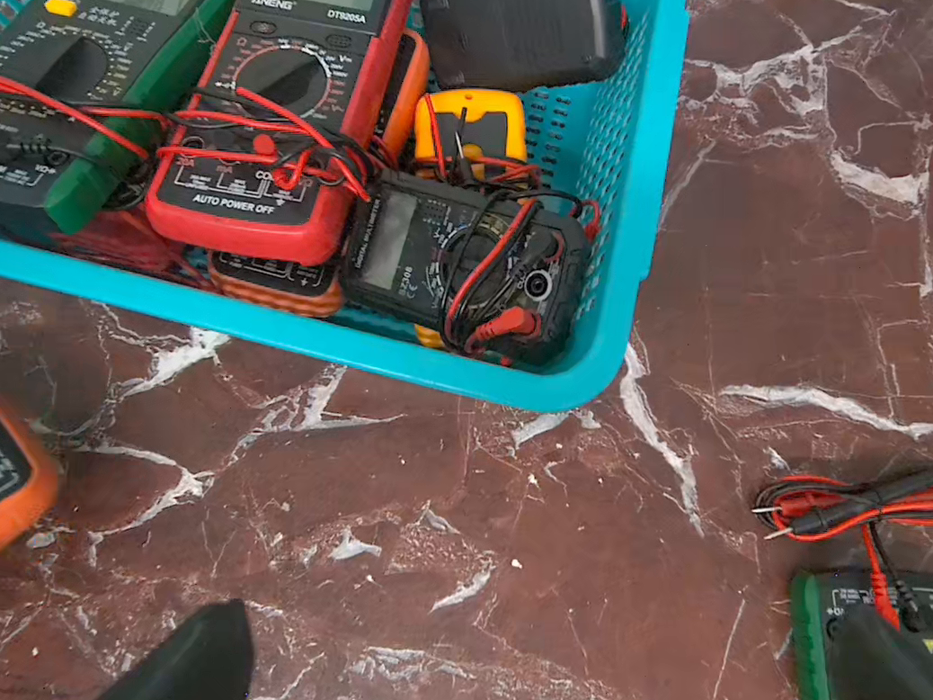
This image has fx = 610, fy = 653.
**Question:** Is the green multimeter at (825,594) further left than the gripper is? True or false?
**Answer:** False

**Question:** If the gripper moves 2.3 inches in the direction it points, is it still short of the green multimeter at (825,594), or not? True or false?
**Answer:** True

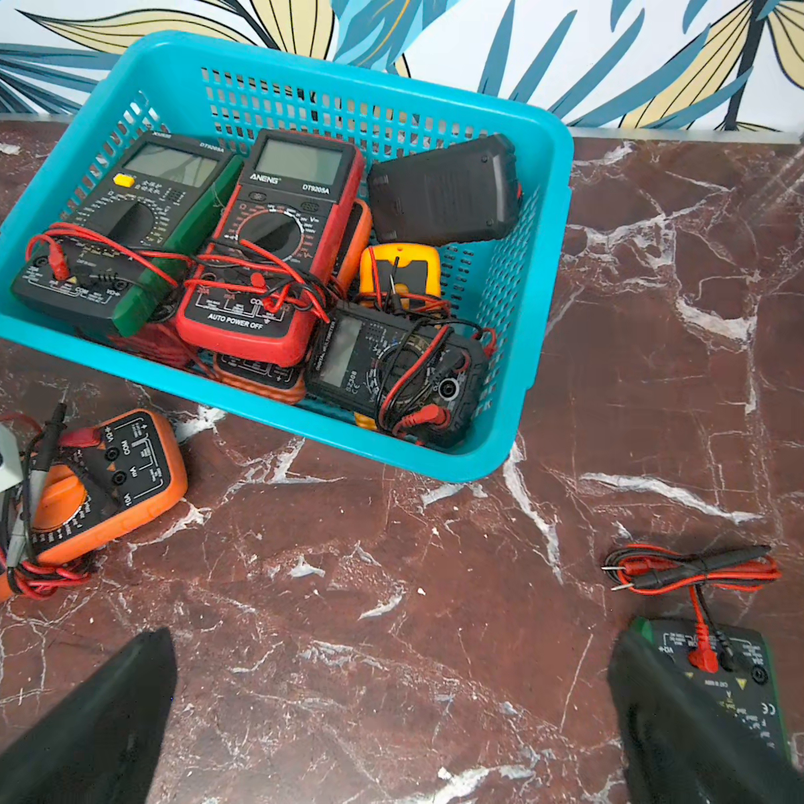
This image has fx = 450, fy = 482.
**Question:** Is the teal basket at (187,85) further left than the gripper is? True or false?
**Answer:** True

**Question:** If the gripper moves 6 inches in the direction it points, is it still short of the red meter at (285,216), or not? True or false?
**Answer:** True

